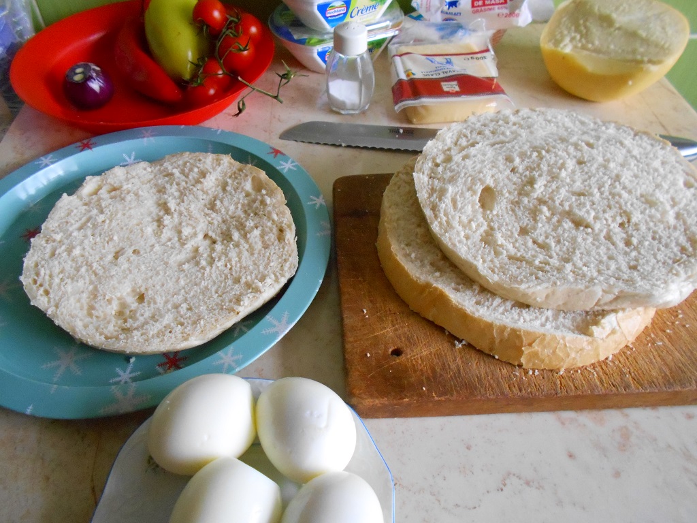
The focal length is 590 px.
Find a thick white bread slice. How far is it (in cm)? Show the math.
Pixel: (161, 253)
Opposite edges: (25, 289), (290, 220)
Size in pixels = √((290 - 25)² + (289 - 220)²) = 274 px
Real size ≈ 18.5 cm
Distance = focal length · real size / size in pixels = 590 · 18.5 / 274 = 39.8 cm
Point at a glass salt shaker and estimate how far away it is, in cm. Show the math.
Pixel: (350, 69)
Opposite edges: (349, 114), (350, 22)
Size in pixels = √((350 - 349)² + (114 - 22)²) = 92 px
Real size ≈ 8.1 cm
Distance = focal length · real size / size in pixels = 590 · 8.1 / 92 = 51.9 cm
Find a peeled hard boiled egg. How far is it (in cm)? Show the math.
Pixel: (202, 423)
Opposite edges: (152, 456), (251, 390)
Size in pixels = √((251 - 152)² + (456 - 390)²) = 119 px
Real size ≈ 6.0 cm
Distance = focal length · real size / size in pixels = 590 · 6.0 / 119 = 29.7 cm
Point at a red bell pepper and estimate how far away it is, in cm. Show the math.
Pixel: (143, 65)
Opposite edges: (120, 30), (168, 103)
Size in pixels = √((168 - 120)² + (103 - 30)²) = 87 px
Real size ≈ 7.6 cm
Distance = focal length · real size / size in pixels = 590 · 7.6 / 87 = 51.5 cm
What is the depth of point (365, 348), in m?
0.38
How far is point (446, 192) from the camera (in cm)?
40.4
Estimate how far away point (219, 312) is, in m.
0.37
